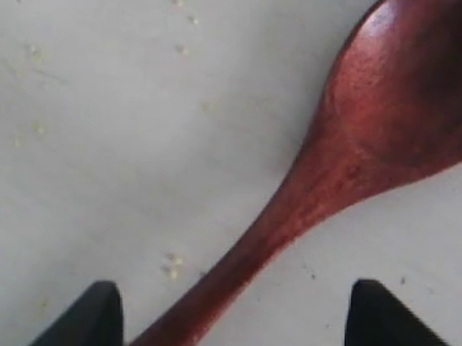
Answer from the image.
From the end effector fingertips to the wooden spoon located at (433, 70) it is 7.8 cm.
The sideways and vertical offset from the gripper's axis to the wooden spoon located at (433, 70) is 4.8 cm right and 3.8 cm up.
